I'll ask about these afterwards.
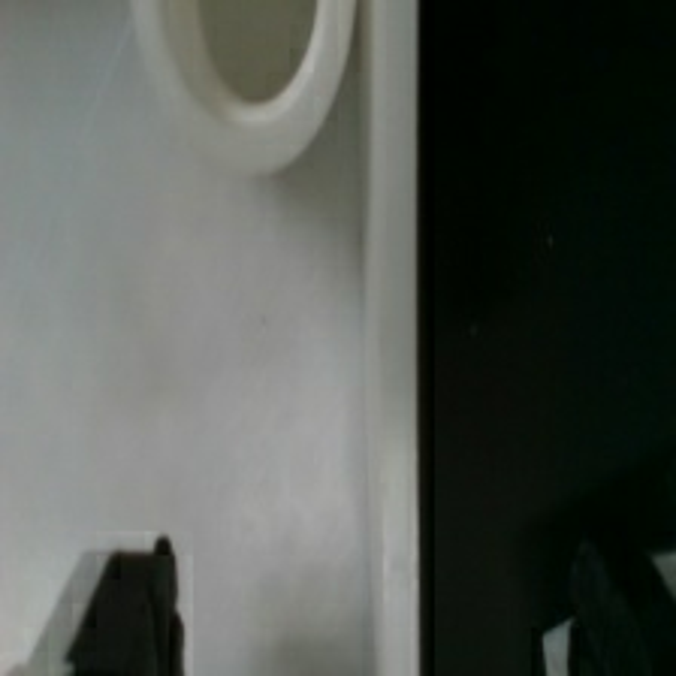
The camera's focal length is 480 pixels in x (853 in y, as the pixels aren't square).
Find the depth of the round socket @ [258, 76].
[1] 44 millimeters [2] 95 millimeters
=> [2] 95 millimeters
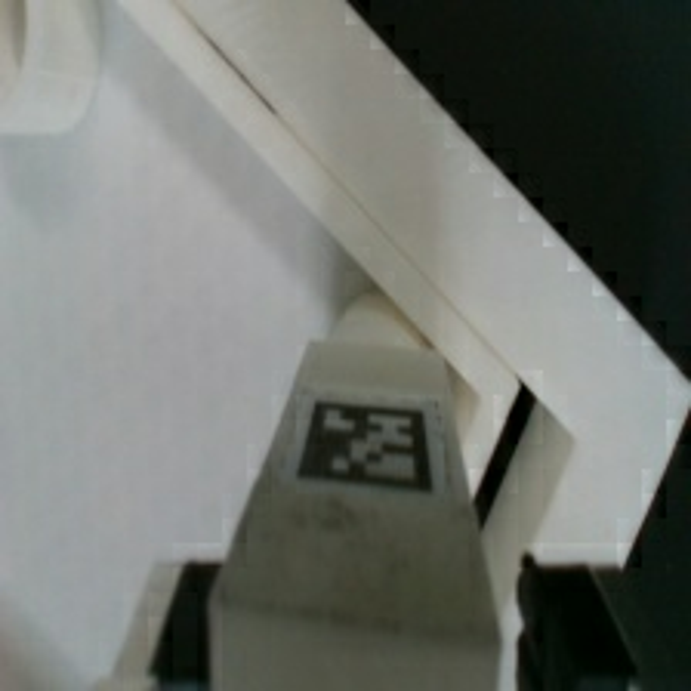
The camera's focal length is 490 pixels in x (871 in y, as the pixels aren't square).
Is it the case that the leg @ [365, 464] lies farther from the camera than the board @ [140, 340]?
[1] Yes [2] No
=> [2] No
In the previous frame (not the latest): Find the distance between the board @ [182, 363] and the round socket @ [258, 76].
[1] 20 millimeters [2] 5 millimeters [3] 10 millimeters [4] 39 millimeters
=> [4] 39 millimeters
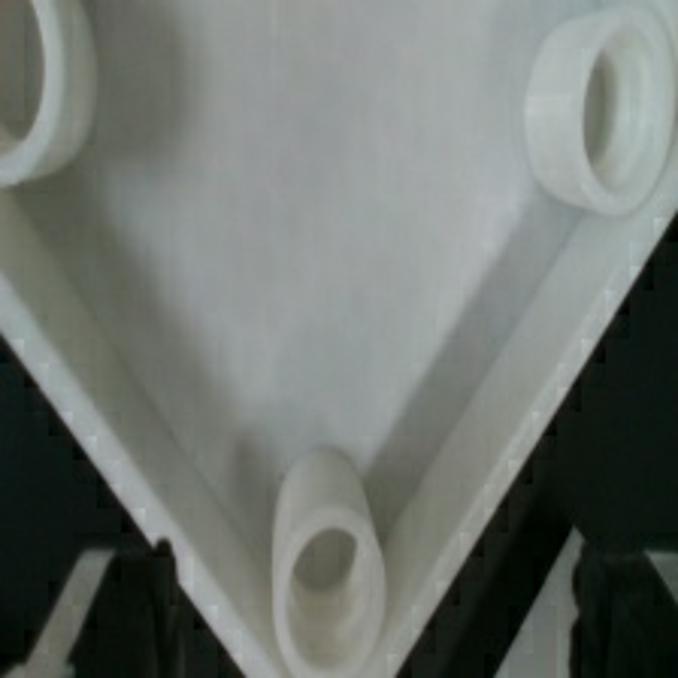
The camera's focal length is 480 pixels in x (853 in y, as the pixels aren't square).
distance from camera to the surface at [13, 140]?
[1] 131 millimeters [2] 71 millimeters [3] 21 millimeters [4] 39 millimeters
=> [1] 131 millimeters
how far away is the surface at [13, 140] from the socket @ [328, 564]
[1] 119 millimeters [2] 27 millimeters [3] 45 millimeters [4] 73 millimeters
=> [1] 119 millimeters
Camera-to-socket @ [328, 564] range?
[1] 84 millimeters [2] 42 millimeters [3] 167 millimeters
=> [3] 167 millimeters
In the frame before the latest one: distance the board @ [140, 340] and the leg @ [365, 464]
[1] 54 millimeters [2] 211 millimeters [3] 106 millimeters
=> [3] 106 millimeters
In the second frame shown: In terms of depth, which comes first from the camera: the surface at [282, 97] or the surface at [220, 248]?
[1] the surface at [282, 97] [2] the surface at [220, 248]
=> [1] the surface at [282, 97]
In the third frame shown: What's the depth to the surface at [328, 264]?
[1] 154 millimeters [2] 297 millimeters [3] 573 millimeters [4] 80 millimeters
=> [1] 154 millimeters
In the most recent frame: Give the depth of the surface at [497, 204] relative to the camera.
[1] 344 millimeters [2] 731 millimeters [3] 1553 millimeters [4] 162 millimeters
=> [4] 162 millimeters
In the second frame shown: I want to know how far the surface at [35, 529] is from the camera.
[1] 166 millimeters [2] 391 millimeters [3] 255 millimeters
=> [1] 166 millimeters
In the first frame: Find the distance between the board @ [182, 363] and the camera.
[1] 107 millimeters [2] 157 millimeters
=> [1] 107 millimeters
